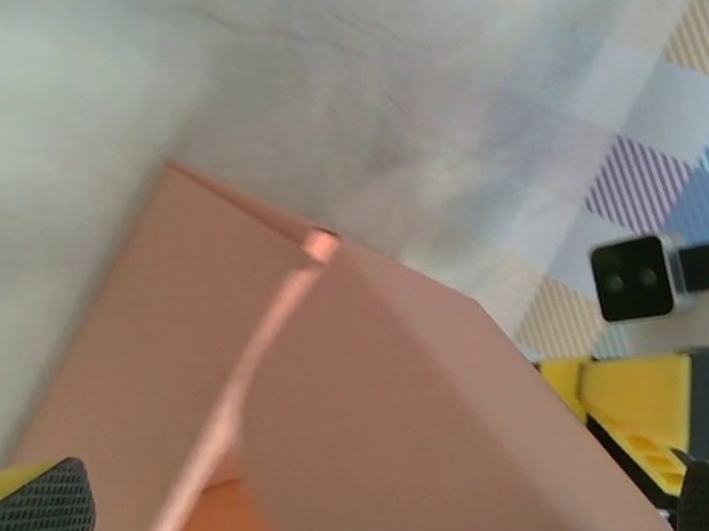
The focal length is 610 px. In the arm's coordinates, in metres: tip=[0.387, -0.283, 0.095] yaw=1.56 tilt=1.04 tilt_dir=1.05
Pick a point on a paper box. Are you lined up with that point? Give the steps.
Paper box: at (438, 494)
Going straight down, the gripper lands at: (70, 281)
Gap right in the image ≈ 0.007 m
Gap up in the image ≈ -0.007 m
Image right, in the arm's axes = (cos(yaw), sin(yaw)) = (cos(1.56), sin(1.56)) = (0.011, 1.000)
Image up, in the arm's axes = (-sin(yaw), cos(yaw)) = (-1.000, 0.011)
Move = gap right · image right + gap up · image up = 0.007 · (0.011, 1.000) + (-0.007) · (-1.000, 0.011) = (0.007, 0.007) m
Goal = tip + move = (0.387, -0.283) + (0.007, 0.007) = (0.394, -0.276) m
Length of the move = √(0.007² + 0.007²) = 0.010 m
Lined up (within 0.02 m)? 0.010 < 0.02, so yes
